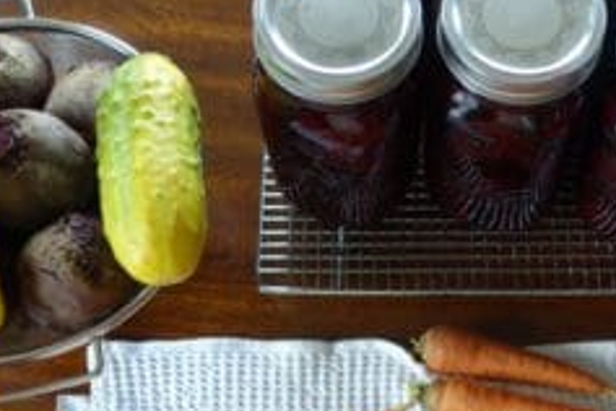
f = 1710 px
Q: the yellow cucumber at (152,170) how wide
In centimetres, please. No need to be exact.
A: My estimate is 5 cm.
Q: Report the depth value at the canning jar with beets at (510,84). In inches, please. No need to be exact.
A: That's 34 in.
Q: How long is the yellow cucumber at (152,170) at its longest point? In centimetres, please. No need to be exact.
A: Around 12 cm, longest side.
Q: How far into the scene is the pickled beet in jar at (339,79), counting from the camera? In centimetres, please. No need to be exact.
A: Maybe 85 cm.
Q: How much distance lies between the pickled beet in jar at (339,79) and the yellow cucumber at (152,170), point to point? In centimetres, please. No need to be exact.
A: Just about 10 cm.
